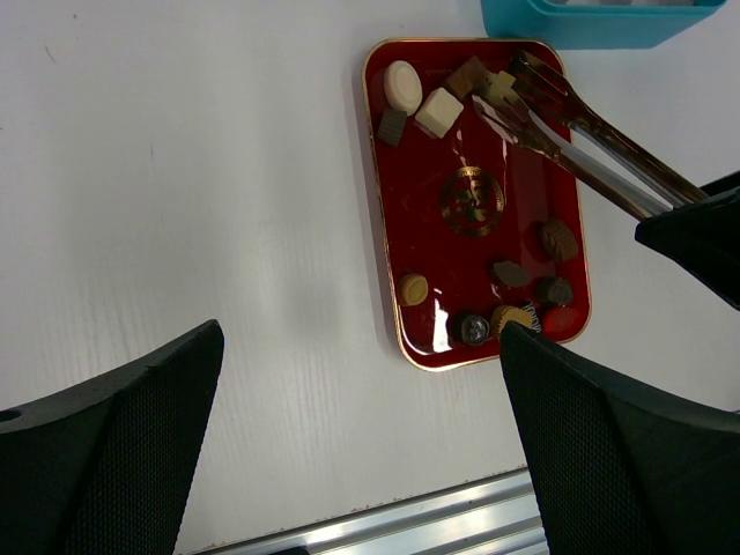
1. Tell me how far into the scene the cream square @ (438, 112) sits, measured from the camera. (in cm) Number only.
32.7
2. Less than 3.1 cm from the camera: is that where the surface at (32, 535) is? Yes or no?
no
3. Do you think the surface at (619, 230) or the surface at (399, 507) is closer to the camera?
surface at (399, 507)
4. Estimate the camera's range to the surface at (93, 401). (in cm) Number only.
8.5
